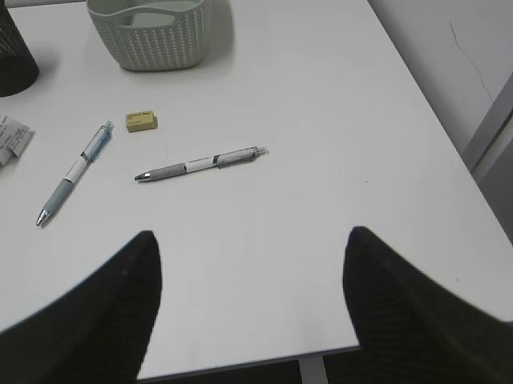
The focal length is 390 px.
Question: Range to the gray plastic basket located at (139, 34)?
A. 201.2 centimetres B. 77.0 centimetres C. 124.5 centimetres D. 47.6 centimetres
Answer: D.

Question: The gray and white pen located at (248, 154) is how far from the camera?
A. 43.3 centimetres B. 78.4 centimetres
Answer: A.

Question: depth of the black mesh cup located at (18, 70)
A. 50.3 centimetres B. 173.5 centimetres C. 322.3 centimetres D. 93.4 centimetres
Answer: A.

